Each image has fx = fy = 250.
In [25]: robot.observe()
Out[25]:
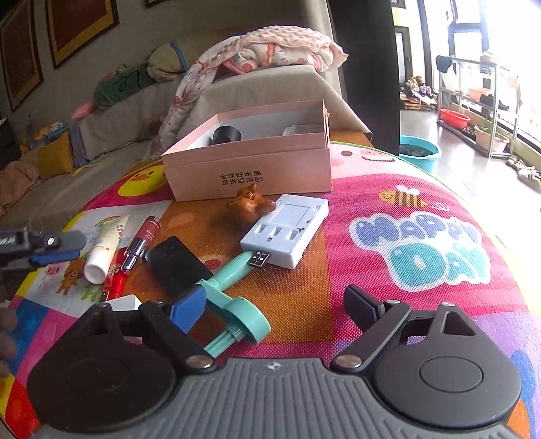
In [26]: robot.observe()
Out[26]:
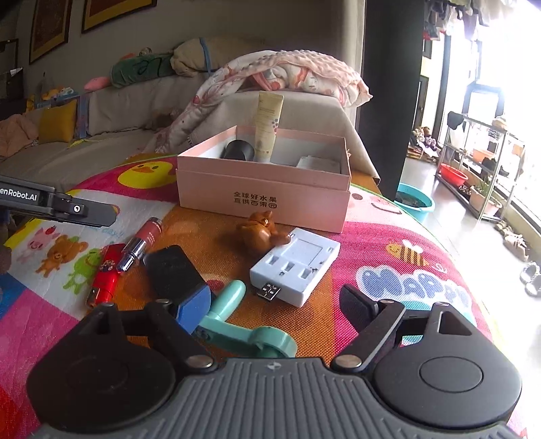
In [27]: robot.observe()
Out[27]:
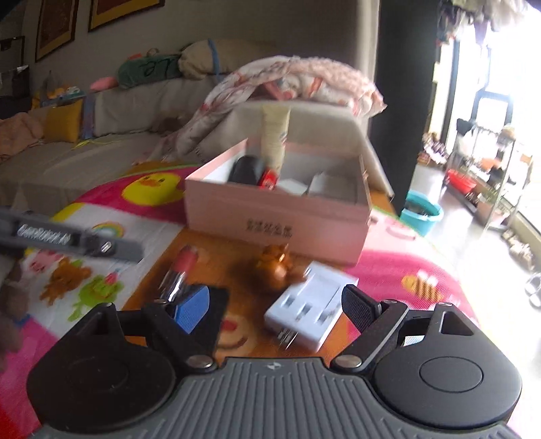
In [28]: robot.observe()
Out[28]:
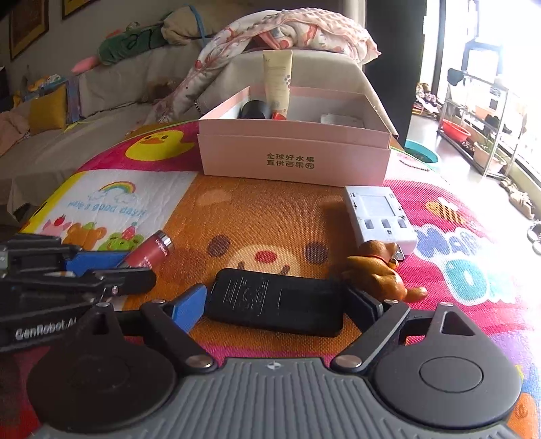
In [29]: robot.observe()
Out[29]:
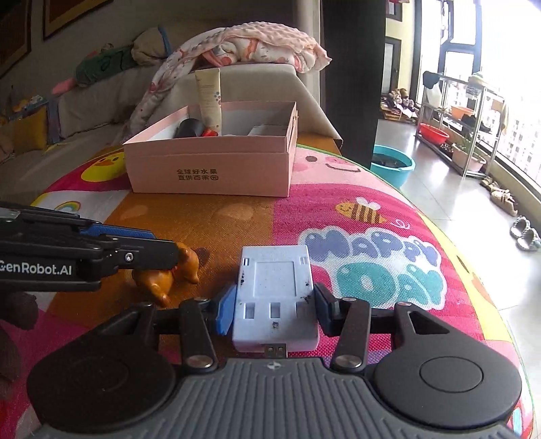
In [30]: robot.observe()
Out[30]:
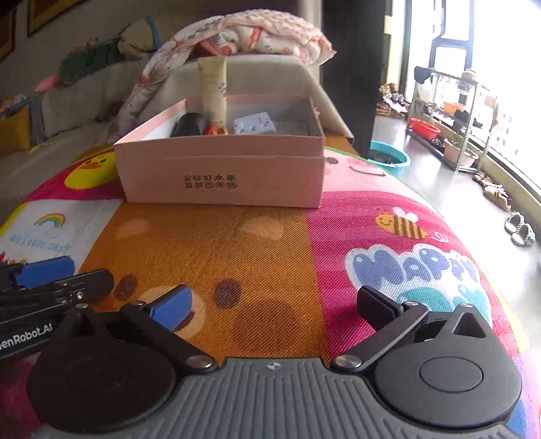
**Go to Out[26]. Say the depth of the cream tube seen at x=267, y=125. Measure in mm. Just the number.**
395

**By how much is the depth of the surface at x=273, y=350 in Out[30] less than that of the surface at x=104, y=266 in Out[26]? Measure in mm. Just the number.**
63

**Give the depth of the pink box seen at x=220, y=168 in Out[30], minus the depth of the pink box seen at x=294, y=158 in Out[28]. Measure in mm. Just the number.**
-39

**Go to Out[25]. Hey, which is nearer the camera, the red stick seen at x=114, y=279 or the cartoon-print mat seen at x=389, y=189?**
red stick

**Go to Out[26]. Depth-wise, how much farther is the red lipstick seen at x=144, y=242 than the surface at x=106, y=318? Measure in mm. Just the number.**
148

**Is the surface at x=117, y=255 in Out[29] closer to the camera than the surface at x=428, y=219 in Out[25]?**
Yes.

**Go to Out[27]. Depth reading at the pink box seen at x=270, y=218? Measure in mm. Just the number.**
258

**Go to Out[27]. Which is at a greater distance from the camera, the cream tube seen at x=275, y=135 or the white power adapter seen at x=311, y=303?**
cream tube

